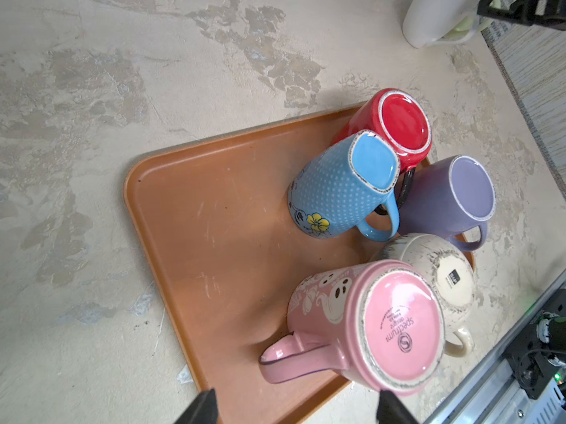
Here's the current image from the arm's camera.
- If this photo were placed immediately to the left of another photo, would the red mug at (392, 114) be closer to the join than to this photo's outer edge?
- Yes
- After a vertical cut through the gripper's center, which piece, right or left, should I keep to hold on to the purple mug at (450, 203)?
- Right
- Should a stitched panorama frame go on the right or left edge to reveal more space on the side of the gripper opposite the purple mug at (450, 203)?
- Left
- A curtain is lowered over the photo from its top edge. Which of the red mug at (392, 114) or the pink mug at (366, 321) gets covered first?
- The red mug
